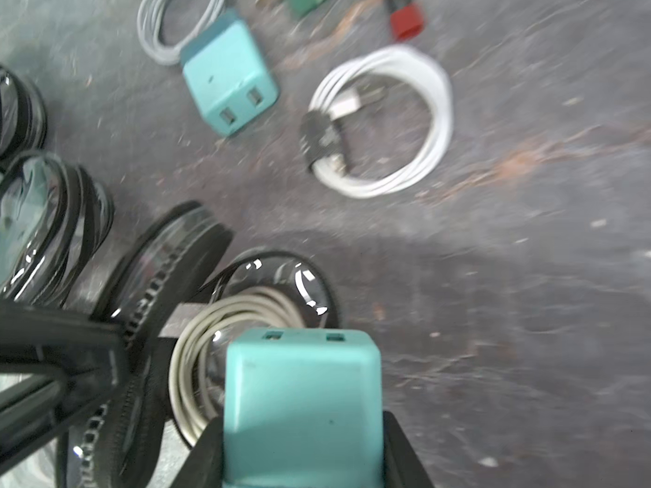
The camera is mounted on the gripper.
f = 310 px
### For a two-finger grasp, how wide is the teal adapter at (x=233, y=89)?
42 millimeters or so.

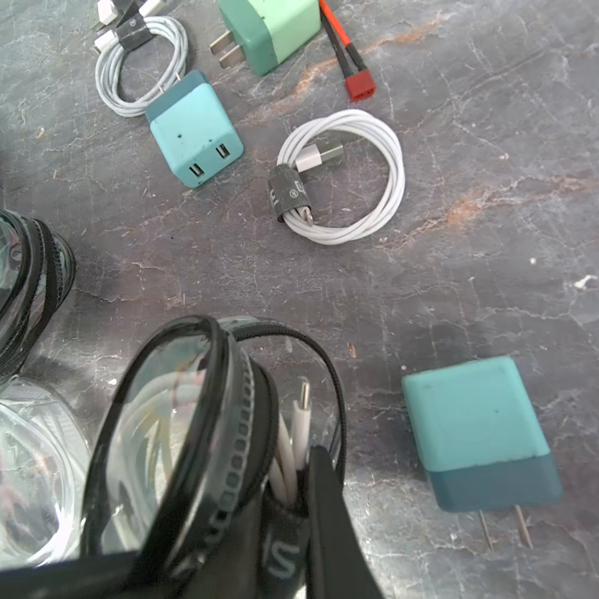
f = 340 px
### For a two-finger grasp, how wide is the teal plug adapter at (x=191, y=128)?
41 millimeters or so.

